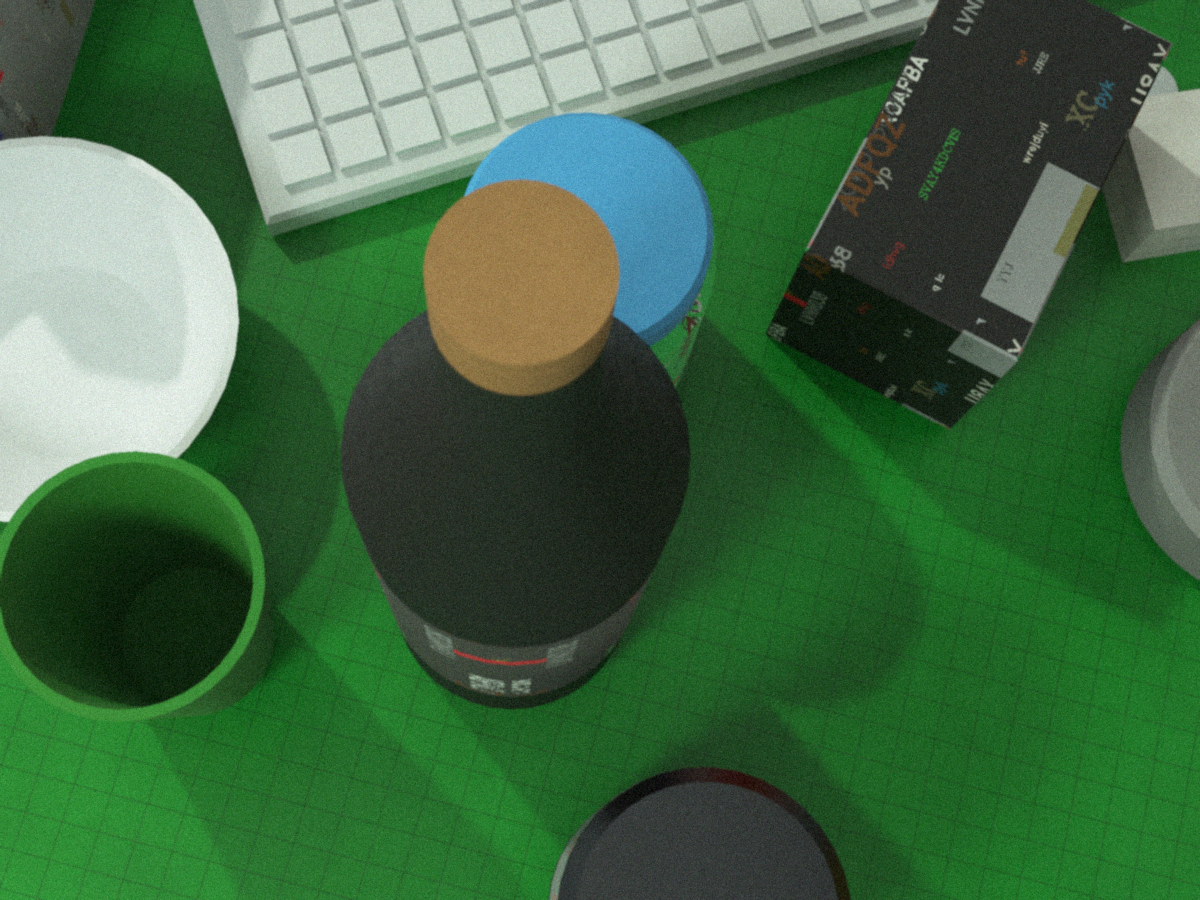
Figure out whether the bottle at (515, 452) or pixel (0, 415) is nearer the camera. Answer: the bottle at (515, 452)
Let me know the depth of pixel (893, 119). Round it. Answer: about 20 in
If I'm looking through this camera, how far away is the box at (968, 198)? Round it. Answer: about 20 in
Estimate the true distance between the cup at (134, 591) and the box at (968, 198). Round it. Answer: about 11 in
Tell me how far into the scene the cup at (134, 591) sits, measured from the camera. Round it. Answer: about 21 in
